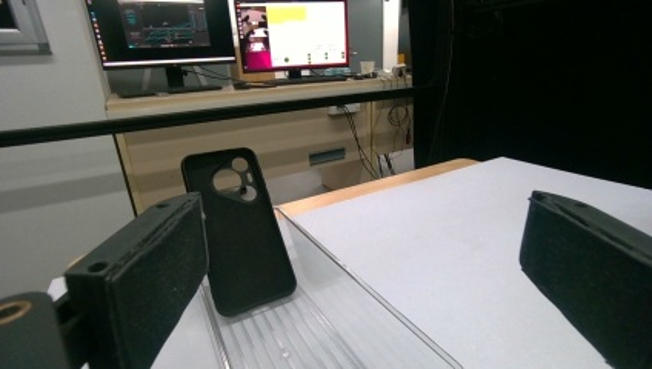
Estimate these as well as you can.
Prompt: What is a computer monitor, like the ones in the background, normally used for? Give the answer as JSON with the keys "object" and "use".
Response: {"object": "computer monitor", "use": "showing the visual output of a computer"}

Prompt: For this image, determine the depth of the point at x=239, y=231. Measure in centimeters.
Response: 33.6

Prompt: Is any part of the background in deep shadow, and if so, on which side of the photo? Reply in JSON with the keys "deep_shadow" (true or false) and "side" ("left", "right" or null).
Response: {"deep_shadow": true, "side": "right"}

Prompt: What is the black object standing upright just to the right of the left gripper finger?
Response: A black phone case

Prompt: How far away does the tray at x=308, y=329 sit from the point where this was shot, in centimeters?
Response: 28.7

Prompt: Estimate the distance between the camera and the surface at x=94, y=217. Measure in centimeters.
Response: 125.8

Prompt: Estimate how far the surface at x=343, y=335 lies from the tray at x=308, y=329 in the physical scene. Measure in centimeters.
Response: 3.1

